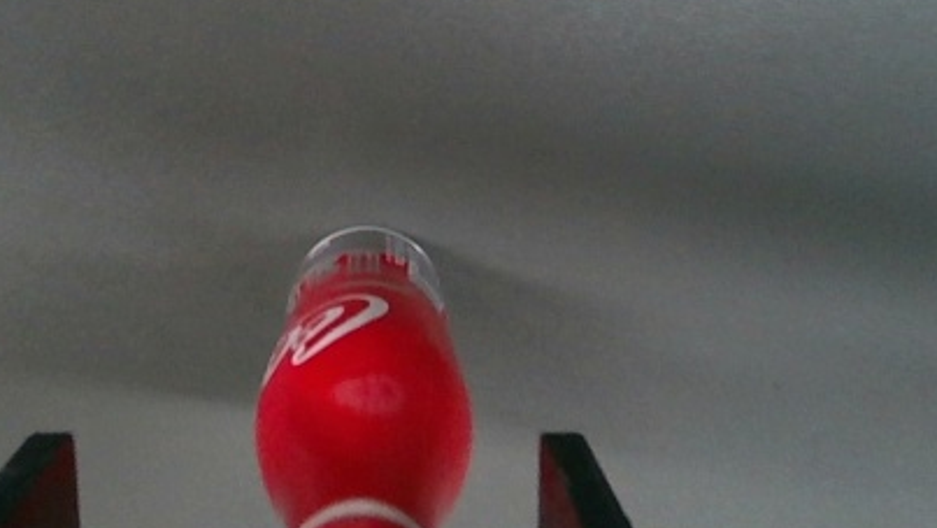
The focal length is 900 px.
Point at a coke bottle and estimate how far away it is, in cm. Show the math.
Position in the image: (366, 408)
Edges: (261, 468), (466, 468)
Size in pixels = 466 - 261 = 205 px
Physical size ≈ 4.3 cm
Distance from the camera = focal length · physical size / size in pixels = 900 · 4.3 / 205 = 18.9 cm
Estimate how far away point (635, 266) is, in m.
0.316
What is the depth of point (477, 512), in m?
0.329
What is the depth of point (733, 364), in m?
0.321
